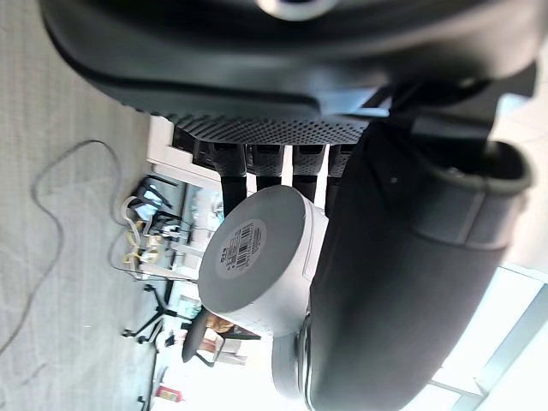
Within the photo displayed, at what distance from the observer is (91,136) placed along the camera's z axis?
1.029 meters

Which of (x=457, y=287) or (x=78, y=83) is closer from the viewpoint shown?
(x=457, y=287)

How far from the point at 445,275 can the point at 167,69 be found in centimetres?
6.0

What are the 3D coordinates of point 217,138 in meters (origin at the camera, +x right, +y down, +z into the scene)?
(-0.029, -0.033, 0.106)

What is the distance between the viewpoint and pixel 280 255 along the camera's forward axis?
10.3cm

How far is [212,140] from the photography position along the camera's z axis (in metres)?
0.110

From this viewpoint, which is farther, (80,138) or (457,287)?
(80,138)

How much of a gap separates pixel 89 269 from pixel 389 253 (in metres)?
1.582

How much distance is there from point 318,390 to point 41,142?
3.864ft

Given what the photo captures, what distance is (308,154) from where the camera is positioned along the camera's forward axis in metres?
0.130

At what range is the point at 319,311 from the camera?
6.3cm

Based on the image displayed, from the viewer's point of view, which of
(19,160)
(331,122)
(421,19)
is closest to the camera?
(421,19)

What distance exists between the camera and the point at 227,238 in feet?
0.432

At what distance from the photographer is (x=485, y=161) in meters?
0.043

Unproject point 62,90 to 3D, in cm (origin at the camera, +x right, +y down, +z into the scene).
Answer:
(-77.0, -43.8, 86.1)

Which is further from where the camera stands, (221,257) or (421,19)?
(221,257)

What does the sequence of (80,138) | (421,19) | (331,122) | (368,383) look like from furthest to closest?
(80,138) > (331,122) > (368,383) > (421,19)

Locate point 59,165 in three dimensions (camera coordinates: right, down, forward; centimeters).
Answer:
(-84.1, -19.3, 93.3)

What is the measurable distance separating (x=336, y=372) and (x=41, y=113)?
1.170 meters

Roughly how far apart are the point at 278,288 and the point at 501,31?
0.293 feet

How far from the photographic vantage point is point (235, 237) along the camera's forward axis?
0.128 m

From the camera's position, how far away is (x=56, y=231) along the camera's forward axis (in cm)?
100.2

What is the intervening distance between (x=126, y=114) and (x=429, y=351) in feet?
4.827
